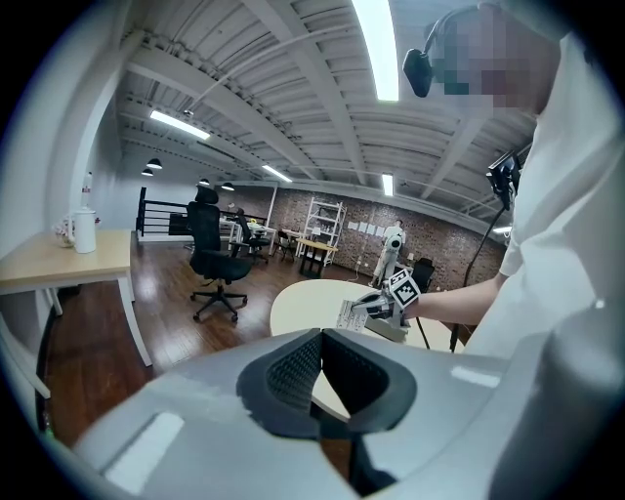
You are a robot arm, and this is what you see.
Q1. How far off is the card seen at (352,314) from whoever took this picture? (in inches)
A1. 16.8 inches.

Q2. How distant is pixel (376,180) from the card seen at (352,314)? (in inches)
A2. 170.2 inches.

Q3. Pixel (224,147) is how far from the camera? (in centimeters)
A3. 348.2 centimeters.

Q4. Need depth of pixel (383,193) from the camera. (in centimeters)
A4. 386.4 centimeters.

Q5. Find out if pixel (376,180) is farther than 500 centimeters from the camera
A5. No.

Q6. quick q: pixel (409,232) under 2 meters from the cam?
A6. No.

